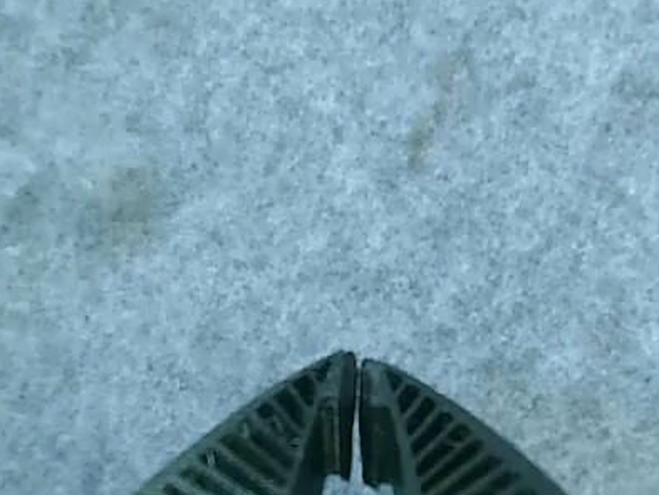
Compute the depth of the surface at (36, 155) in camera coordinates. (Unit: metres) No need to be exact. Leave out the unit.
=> 0.16
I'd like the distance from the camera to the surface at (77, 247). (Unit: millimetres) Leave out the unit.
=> 152
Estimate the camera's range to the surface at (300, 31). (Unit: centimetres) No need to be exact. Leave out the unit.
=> 15
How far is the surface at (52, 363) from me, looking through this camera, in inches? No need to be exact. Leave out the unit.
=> 6
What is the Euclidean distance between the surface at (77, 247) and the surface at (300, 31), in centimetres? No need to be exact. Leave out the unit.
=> 6
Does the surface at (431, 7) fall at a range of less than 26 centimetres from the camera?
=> Yes.
